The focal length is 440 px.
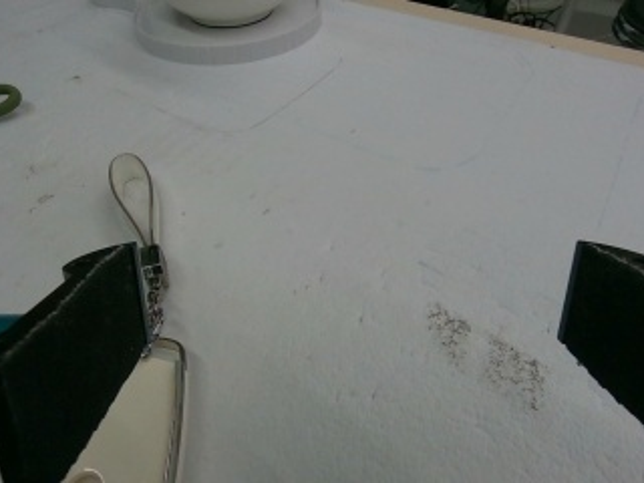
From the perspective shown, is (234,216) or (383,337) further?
(234,216)

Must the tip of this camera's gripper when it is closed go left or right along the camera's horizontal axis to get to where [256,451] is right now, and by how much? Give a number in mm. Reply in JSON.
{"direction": "left", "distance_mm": 27}

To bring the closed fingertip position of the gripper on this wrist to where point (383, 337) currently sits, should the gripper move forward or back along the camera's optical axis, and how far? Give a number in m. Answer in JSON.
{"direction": "forward", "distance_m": 0.069}

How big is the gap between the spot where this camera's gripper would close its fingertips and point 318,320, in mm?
79

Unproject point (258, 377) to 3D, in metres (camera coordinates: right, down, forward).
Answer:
(-0.025, 0.053, 0.169)

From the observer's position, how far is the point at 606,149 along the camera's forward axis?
0.265 m

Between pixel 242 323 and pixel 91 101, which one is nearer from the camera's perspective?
pixel 242 323

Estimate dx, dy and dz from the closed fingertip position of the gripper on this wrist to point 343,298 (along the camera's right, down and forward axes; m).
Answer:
(0.005, 0.019, 0.081)

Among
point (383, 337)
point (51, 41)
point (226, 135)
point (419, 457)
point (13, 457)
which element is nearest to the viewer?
point (13, 457)

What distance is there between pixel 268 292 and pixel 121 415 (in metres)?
0.075

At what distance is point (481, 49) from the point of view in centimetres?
35.4

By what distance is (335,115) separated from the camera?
11.47 inches

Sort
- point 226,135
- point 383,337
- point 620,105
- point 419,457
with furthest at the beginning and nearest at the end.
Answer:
point 620,105, point 226,135, point 383,337, point 419,457

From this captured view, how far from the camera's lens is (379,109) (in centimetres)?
29.6

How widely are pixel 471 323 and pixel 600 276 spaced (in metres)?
0.108

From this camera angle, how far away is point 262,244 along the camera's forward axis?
0.215m

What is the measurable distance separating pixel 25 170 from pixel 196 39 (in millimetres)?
168

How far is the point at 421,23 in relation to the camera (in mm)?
390

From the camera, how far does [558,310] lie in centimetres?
19.0

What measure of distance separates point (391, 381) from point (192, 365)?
0.257 ft

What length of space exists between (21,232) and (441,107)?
264 millimetres

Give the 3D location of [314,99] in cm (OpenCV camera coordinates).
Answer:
(-0.5, -9.9, 30.6)

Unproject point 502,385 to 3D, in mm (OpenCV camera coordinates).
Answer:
(68, 55, 168)

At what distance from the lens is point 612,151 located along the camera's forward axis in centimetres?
26.4

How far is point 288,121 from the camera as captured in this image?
0.287 metres

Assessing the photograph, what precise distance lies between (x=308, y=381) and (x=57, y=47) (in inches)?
14.74

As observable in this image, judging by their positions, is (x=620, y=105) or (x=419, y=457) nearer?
(x=419, y=457)
